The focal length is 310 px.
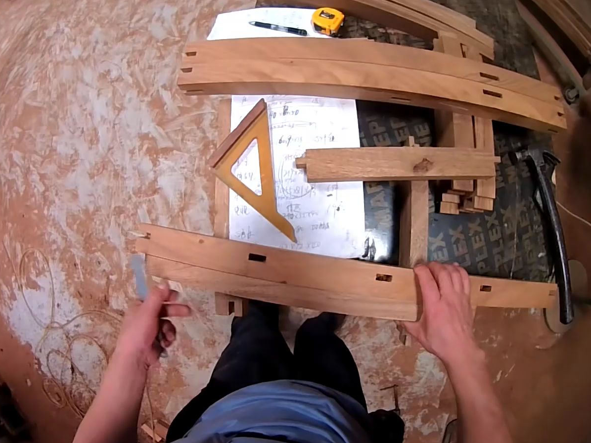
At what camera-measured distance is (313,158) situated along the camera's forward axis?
0.434 meters

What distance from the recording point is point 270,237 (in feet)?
1.524

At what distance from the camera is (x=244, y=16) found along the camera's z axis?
586 millimetres

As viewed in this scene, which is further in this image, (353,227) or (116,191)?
(116,191)

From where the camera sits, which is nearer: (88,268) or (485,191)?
(485,191)

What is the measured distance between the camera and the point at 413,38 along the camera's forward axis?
57.1 centimetres

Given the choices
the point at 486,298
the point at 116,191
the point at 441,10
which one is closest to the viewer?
the point at 486,298

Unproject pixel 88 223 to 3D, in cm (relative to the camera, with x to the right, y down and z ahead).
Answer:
(-108.0, 2.1, 132.9)

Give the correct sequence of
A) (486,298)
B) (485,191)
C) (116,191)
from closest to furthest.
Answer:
(486,298) → (485,191) → (116,191)

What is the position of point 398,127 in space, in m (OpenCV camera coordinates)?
(0.207, -0.182, 0.559)

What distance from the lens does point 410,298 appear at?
409 millimetres

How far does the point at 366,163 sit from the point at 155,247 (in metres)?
0.339

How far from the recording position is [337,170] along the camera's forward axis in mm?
433

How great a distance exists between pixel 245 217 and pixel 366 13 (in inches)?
20.83

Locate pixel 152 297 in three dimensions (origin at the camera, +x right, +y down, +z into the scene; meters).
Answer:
(-0.200, 0.110, 0.387)

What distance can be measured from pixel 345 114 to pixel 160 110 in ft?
3.972

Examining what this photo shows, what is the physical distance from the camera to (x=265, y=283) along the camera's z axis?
0.418 metres

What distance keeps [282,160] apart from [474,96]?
1.142 ft

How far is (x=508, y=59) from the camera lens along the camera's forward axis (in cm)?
55.4

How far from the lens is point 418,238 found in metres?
0.465

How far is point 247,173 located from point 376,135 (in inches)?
10.44

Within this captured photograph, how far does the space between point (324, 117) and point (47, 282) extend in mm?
1819

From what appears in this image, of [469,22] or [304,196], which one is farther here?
[469,22]
